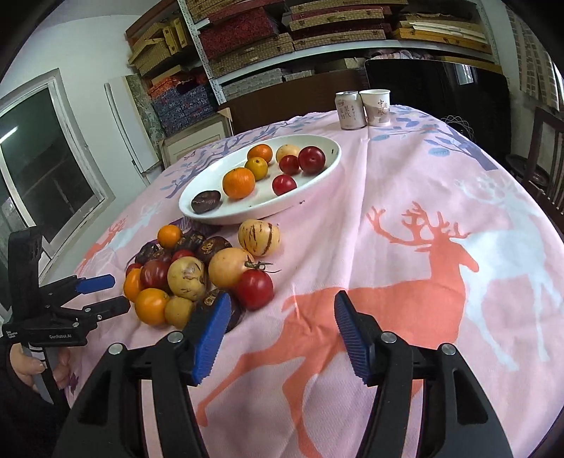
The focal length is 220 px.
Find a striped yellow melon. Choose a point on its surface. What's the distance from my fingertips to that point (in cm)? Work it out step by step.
Where the fingertips would meet: at (285, 300), depth ≈ 12.9 cm
Striped yellow melon: at (259, 237), depth ≈ 19.1 cm
Forward = object depth − fingertip depth = 19.1 − 12.9 = 6.2 cm
Right of the fingertips ≈ -2.2 cm
Down from the fingertips ≈ -3.9 cm
Distance = √(forward² + right² + down²) = √(6.2² + (-2.2)² + (-3.9)²) = 7.6 cm
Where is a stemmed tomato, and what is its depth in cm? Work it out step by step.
Position in the image: (254, 289)
Edge pixels: (243, 272), (265, 305)
Size in the image = √((265 − 243)² + (305 − 272)²) = 40 px
True size ≈ 3.0 cm
Depth = focal length × true size / size in the image = 220 × 3.0 / 40 = 16.5 cm
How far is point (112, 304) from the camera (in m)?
0.157
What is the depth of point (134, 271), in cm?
20.6
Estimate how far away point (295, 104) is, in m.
1.087
